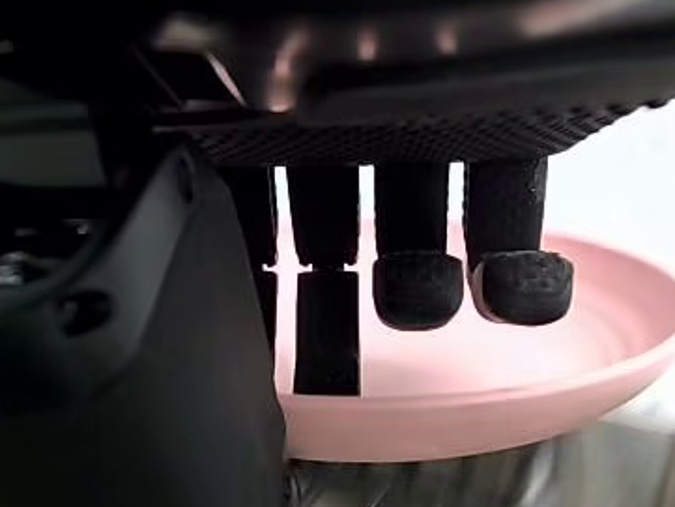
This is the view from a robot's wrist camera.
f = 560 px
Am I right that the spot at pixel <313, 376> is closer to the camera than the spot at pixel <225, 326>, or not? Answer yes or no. no
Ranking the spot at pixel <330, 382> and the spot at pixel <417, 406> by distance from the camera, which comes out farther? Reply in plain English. Of the pair the spot at pixel <330, 382> and the spot at pixel <417, 406>, the one farther out is the spot at pixel <330, 382>.
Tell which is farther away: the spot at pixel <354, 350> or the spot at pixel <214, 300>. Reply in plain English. Between the spot at pixel <354, 350> and the spot at pixel <214, 300>, the greater distance from the camera belongs to the spot at pixel <354, 350>.
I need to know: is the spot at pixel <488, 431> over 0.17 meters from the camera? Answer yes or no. no
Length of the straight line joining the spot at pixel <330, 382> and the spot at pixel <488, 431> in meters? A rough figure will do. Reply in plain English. The straight-line distance between the spot at pixel <330, 382> and the spot at pixel <488, 431> is 0.04 meters.
